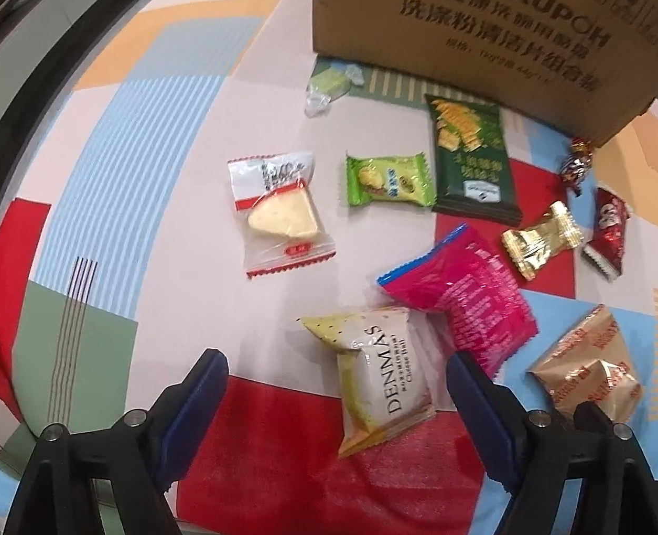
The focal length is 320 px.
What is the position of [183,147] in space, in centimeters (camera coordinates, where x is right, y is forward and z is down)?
(-8.9, 17.2, -7.2)

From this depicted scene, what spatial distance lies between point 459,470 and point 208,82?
0.920 feet

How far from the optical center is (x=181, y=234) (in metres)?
0.157

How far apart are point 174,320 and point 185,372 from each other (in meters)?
0.026

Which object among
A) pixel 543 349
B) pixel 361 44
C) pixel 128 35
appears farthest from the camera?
pixel 128 35

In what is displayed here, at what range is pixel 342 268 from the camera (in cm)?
15.3

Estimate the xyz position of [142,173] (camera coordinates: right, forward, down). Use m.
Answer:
(-0.114, 0.168, -0.057)

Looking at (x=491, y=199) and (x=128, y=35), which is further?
(x=128, y=35)

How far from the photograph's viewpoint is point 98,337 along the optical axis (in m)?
0.142

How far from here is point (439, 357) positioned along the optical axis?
142mm

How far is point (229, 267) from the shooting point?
0.153 m

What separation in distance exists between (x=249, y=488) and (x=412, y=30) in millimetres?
260

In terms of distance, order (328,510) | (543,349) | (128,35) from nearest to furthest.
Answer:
(328,510), (543,349), (128,35)

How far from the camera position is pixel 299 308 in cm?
14.8

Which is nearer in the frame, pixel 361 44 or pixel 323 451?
pixel 323 451

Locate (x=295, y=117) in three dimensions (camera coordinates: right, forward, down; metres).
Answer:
(-0.020, 0.178, -0.090)

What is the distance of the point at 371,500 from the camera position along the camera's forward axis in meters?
0.123

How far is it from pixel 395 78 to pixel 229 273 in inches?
6.42

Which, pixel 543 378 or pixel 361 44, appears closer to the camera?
pixel 543 378

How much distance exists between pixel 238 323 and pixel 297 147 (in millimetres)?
100

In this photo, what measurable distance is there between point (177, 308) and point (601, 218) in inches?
10.23

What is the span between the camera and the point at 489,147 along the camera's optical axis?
162 millimetres

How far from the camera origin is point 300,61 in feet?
0.630
